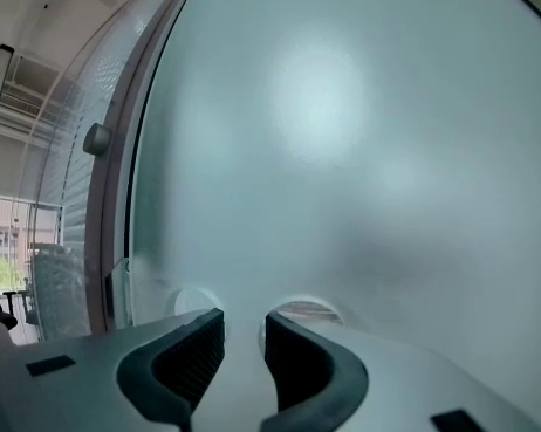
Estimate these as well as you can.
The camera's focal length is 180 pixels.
(1) What is the distance between pixel column 101, row 261 and pixel column 100, row 228, measured point to point? Report lengths in millimetres. Leave out the unit.
Solution: 27
(2) Any idea how far pixel column 105, row 254 is from pixel column 128, row 214? Report lengths in millimetres. Leave out the unit.
Solution: 37
(3) What is the direct line distance between pixel column 103, row 178 and pixel column 102, row 169? Report lengths in millimetres. Leave out the unit.
Solution: 12
(4) pixel column 111, row 226 further than 51 millimeters from cam
Solution: yes
(5) So how far away from us is pixel column 128, row 214 in this picture? Report lengths in millimetres. Leave out the unit.
Solution: 112
